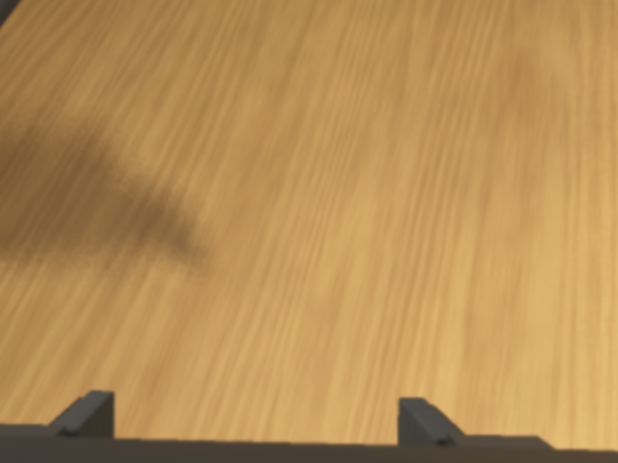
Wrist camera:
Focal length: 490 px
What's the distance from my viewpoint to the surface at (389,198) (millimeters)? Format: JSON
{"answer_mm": 302}

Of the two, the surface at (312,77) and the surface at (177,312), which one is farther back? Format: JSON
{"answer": "surface at (312,77)"}

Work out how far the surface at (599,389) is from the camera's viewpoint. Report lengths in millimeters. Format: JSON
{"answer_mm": 252}

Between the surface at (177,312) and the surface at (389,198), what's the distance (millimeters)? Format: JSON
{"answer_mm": 141}

